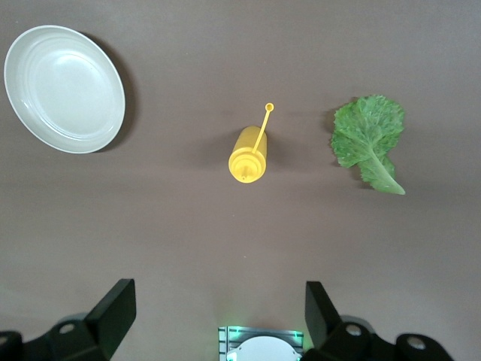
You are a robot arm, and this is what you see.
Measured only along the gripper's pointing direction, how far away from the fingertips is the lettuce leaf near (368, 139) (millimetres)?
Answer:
Approximately 304 mm
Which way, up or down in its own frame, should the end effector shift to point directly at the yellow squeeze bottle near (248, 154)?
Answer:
Up
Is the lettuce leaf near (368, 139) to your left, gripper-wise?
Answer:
No
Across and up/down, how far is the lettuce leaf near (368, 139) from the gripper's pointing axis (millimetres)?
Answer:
213 mm right, 92 mm up
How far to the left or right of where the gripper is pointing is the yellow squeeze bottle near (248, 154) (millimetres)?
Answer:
20 mm right
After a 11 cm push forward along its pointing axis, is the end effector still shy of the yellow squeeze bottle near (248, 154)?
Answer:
Yes
